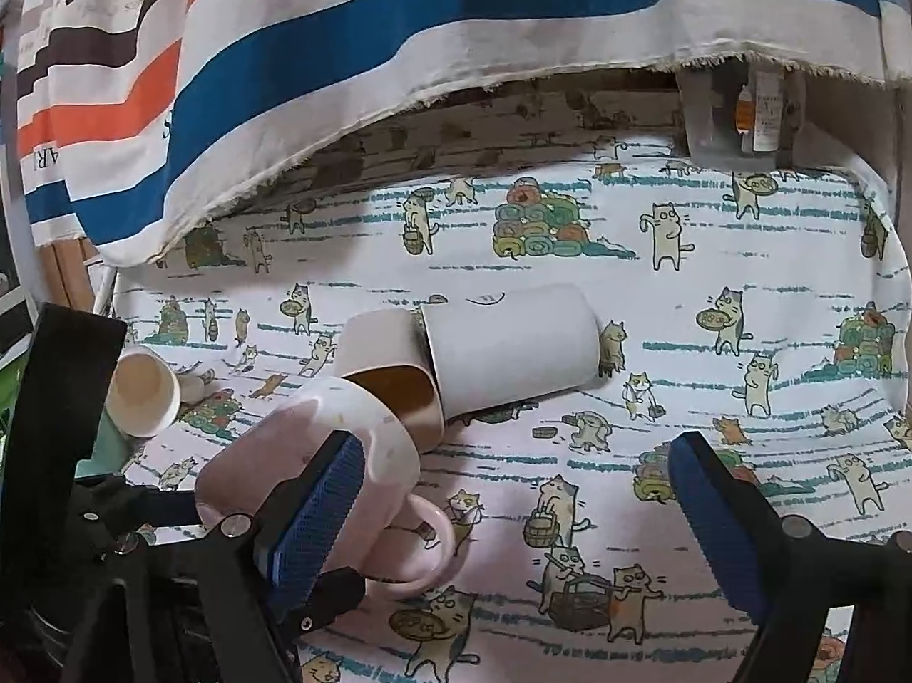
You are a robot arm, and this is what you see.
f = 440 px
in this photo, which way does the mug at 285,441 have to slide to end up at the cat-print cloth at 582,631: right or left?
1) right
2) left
1
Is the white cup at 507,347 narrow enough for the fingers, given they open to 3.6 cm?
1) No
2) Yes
1
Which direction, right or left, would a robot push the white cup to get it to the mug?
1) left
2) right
1
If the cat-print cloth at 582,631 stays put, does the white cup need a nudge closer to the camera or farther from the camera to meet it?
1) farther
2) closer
2
